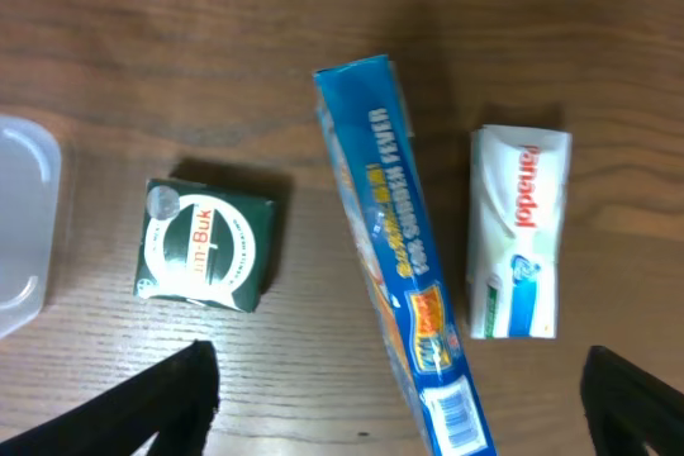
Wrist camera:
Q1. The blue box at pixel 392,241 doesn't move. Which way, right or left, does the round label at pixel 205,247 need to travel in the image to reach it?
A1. right

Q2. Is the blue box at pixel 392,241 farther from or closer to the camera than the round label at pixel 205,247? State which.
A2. closer

